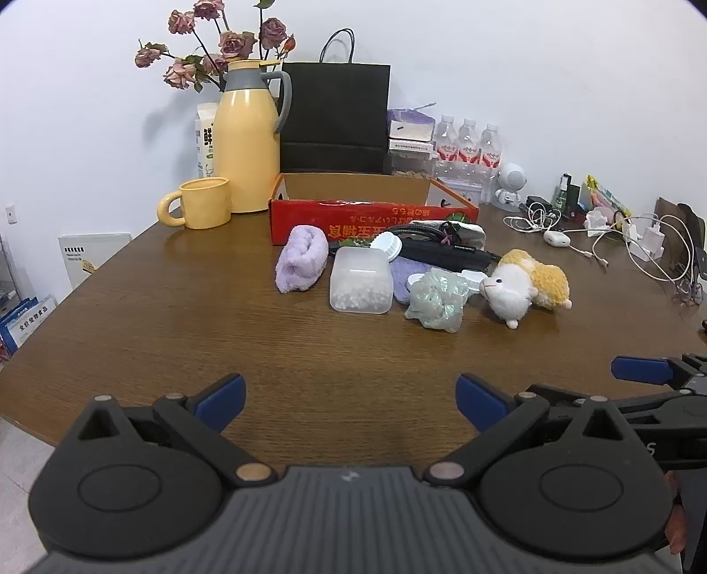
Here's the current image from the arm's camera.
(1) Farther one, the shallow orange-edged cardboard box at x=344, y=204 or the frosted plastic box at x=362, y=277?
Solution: the shallow orange-edged cardboard box
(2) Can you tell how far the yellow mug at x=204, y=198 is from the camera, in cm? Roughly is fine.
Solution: about 52 cm
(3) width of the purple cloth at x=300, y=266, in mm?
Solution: about 52 mm
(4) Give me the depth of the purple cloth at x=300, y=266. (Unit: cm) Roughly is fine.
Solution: about 35 cm
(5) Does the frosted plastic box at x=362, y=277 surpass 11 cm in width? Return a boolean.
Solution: false
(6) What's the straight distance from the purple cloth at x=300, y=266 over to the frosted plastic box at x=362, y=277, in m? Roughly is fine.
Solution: about 0.07 m
